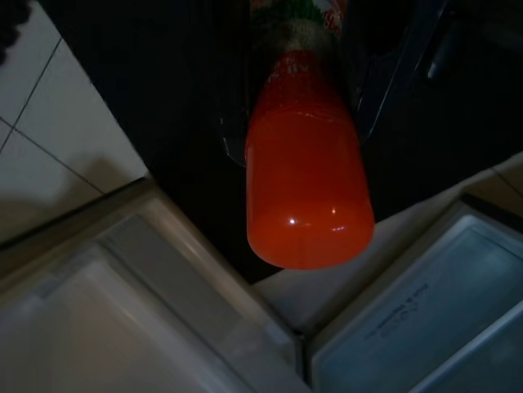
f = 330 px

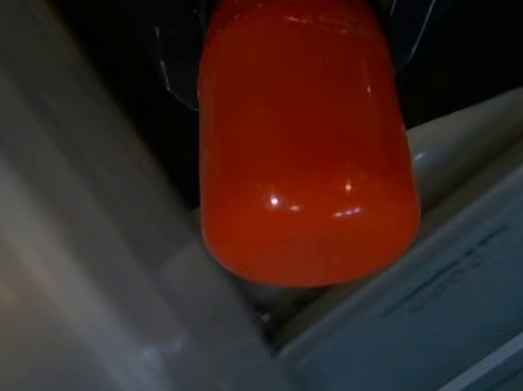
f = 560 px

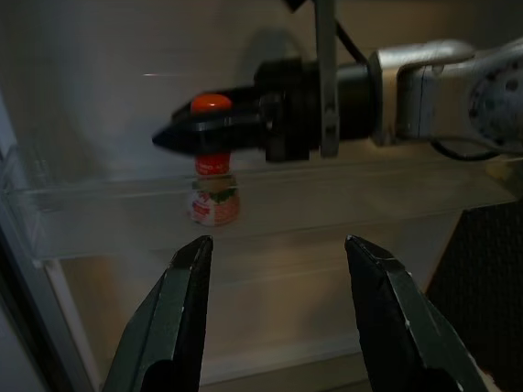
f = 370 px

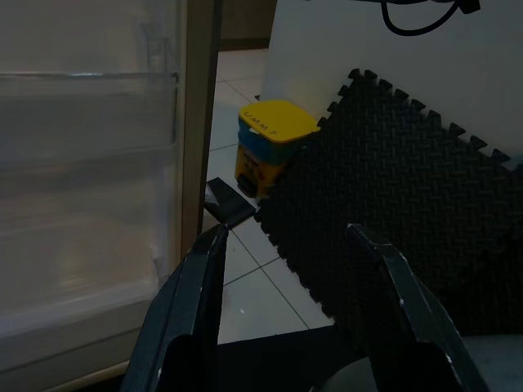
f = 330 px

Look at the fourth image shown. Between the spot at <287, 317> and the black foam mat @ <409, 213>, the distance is 415 mm.
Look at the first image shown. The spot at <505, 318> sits 425 mm from the camera.
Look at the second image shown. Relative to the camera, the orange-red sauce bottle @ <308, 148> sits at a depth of 62 mm.
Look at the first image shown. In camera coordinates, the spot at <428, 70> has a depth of 604 mm.
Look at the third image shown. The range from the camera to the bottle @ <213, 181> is 254 mm.
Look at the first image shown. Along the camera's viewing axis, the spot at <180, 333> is 431 mm out.
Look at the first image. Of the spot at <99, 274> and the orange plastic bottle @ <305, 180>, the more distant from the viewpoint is the spot at <99, 274>.
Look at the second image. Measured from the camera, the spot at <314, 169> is 61 mm away.
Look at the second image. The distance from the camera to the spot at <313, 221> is 63 mm.
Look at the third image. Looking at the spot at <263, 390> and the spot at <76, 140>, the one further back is the spot at <263, 390>.
